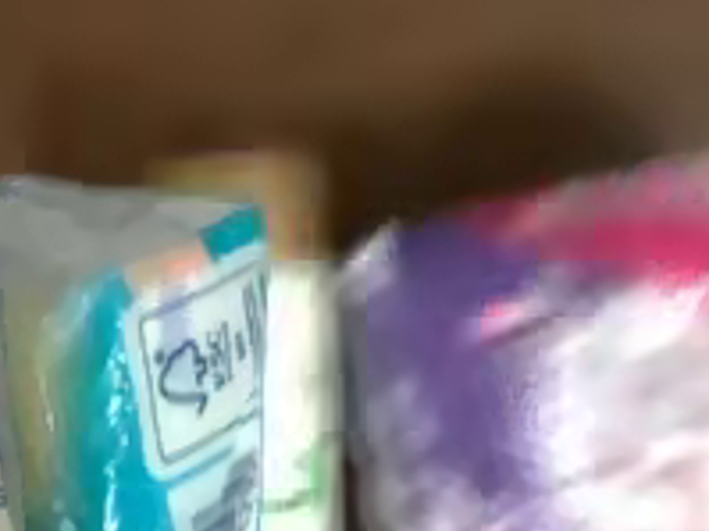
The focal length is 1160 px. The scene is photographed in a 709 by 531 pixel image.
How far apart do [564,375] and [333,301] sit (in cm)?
5.4

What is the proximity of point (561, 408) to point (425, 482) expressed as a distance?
0.034 m

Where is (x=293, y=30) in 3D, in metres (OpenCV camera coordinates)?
(-0.018, -0.066, 0.326)

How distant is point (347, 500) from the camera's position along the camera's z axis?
31.6cm

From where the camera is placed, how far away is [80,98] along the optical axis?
0.312 meters

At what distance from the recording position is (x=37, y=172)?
0.309m

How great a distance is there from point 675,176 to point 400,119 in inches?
3.02

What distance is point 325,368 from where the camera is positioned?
0.898ft

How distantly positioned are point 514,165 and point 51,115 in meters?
0.130

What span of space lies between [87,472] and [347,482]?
235mm

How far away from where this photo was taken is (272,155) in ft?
0.958

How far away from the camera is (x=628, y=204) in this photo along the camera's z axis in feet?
0.938

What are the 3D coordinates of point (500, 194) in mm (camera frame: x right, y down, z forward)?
(39, -20, 336)

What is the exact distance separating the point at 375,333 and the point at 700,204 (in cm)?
8.1

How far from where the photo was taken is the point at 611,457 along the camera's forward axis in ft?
0.884

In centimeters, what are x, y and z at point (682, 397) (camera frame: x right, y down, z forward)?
(7.0, 2.9, 27.0)

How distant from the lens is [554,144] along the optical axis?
1.115ft

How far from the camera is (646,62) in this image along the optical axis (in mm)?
347
